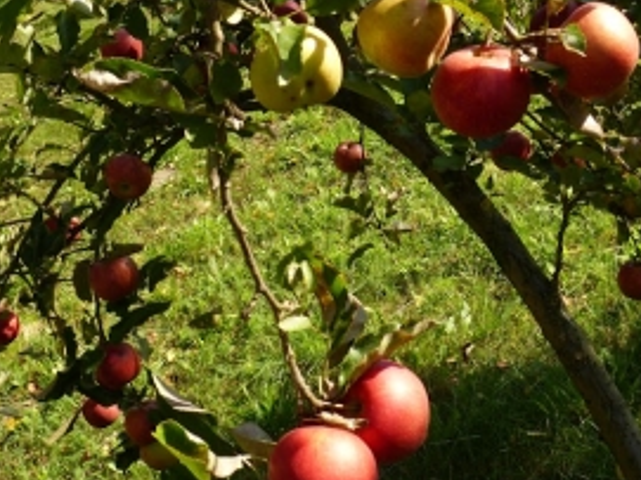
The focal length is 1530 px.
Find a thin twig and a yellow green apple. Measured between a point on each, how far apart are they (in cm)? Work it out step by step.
Thin twig: pixel (266, 294), depth ≈ 104.2 cm
Yellow green apple: pixel (405, 31), depth ≈ 97.8 cm
Offset across the image ≈ 19.9 cm
Depth offset = 104.2 − 97.8 = 6.4 cm
Distance = √(offset across the image² + depth offset²) = √(19.9² + 6.4²) = 20.9 cm
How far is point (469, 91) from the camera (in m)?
0.987
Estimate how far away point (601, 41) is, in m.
0.986
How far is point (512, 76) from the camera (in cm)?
99.3
